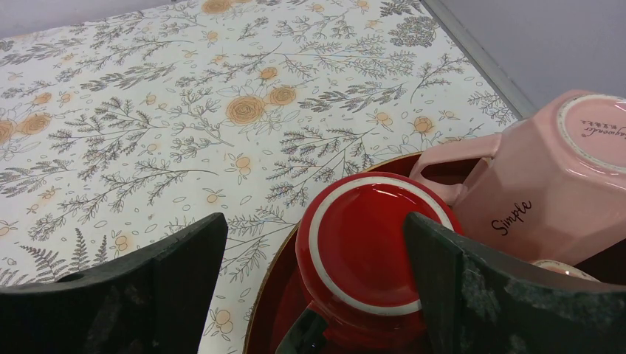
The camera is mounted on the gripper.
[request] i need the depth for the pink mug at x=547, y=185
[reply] Roughly 147 millimetres.
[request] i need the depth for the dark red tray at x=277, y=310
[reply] Roughly 214 millimetres.
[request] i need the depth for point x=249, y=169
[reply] Roughly 285 millimetres.
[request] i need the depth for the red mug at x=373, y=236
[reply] Roughly 159 millimetres.
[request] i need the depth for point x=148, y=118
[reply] Roughly 325 millimetres.
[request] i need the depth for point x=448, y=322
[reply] Roughly 100 millimetres.
